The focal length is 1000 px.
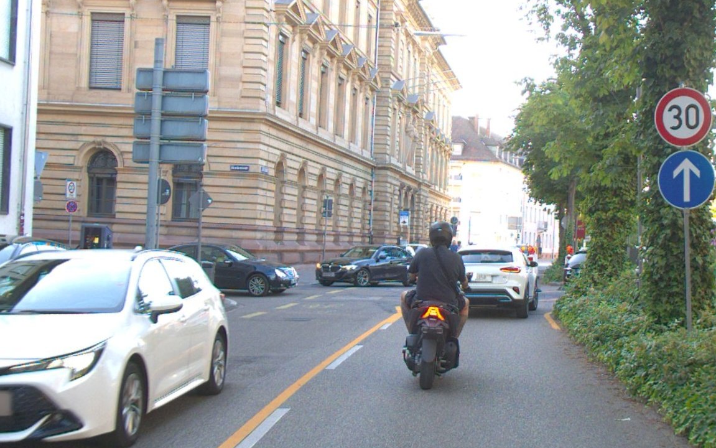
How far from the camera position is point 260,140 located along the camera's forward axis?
37690mm

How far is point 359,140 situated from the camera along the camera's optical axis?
182 ft

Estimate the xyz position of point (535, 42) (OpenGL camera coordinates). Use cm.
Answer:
(423, 415, -2380)

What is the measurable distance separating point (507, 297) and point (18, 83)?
1338 centimetres

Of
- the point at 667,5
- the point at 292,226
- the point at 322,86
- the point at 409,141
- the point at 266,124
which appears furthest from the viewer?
the point at 409,141

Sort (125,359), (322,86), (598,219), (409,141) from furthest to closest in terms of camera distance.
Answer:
(409,141)
(322,86)
(598,219)
(125,359)

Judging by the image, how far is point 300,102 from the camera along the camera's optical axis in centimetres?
4314

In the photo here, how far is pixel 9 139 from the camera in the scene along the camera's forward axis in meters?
25.2

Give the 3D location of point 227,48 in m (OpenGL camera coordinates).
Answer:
(-4.87, 6.24, -38.11)

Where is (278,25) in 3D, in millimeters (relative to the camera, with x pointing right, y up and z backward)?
(-3052, 7344, -39559)

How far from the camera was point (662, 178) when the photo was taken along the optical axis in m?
10.4

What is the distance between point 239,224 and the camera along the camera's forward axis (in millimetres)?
37768

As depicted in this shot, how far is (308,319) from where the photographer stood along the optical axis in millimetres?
20465

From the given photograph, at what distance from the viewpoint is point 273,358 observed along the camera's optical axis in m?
13.4

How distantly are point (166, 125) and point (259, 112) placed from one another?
13.0 meters

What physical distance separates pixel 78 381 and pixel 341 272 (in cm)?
2723

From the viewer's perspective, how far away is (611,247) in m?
20.1

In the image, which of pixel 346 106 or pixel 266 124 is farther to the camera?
pixel 346 106

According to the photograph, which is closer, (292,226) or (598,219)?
(598,219)

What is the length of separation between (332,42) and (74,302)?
4011 cm

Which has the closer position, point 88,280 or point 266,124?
point 88,280

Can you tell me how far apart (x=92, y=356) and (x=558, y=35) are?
15.5 metres

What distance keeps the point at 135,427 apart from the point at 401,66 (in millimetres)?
56129
